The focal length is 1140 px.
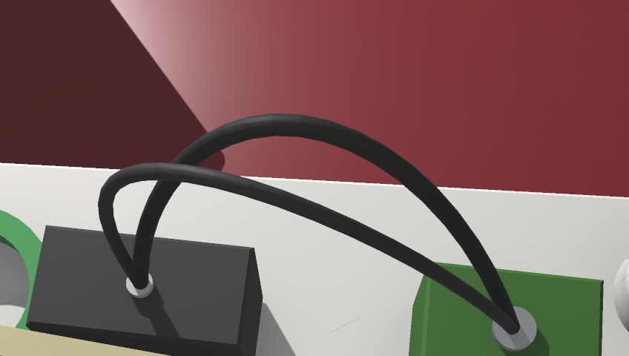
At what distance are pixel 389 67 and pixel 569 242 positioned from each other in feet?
2.738

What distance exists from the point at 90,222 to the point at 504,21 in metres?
0.946

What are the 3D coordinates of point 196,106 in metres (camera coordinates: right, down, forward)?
(-0.153, -0.092, 1.468)

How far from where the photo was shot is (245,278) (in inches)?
21.91

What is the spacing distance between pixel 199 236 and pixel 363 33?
0.869 meters

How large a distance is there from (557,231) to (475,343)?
0.485 ft

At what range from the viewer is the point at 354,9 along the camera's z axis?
1.516 m

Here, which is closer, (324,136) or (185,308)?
(324,136)

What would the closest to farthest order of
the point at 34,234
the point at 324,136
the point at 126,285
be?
1. the point at 324,136
2. the point at 126,285
3. the point at 34,234

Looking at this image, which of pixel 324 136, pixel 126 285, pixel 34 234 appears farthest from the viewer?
pixel 34 234

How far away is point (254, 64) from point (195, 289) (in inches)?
37.63

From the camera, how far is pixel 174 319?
55.0cm

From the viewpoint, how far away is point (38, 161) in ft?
4.730

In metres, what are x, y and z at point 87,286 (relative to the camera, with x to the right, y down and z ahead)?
(-0.111, 0.053, 0.555)

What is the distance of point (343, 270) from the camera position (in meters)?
0.668

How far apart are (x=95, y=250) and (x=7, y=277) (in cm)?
12.9

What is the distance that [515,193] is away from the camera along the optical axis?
684mm

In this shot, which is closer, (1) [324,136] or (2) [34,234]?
(1) [324,136]

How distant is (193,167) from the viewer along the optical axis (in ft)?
1.203

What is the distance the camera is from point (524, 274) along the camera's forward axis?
0.566 metres

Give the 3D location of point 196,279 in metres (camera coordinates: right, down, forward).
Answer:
(-0.058, 0.050, 0.556)

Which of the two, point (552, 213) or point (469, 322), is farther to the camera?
point (552, 213)

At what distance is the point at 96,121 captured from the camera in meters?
1.461
